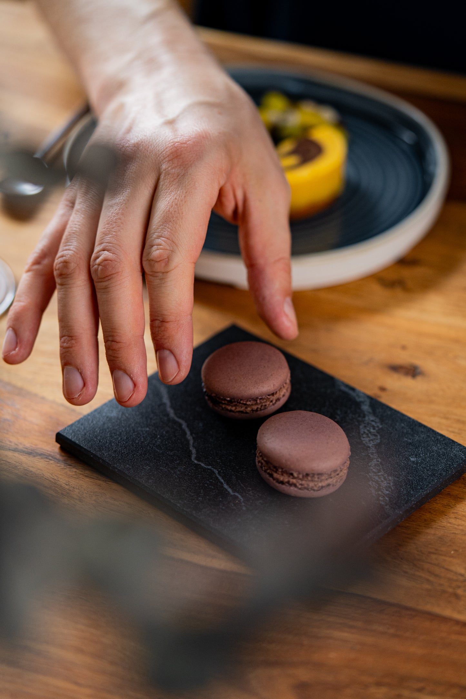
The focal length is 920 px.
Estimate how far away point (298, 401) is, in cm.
48.4
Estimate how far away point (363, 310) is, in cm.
56.2
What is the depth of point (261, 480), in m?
0.440
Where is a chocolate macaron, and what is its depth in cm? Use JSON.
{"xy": [302, 454], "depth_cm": 42.8}
